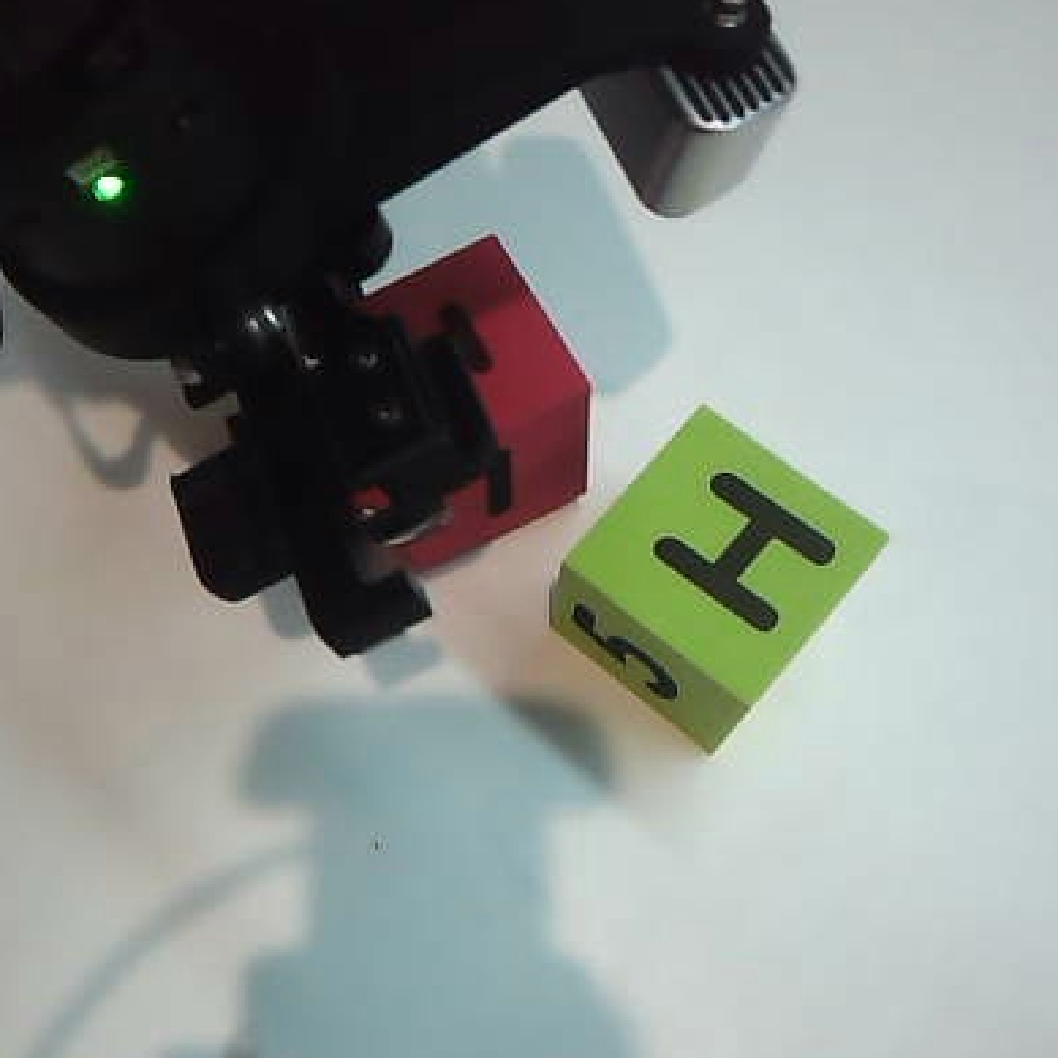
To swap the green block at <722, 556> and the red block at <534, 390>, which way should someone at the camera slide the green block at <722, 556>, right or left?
left
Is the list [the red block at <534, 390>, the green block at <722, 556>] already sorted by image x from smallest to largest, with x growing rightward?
yes
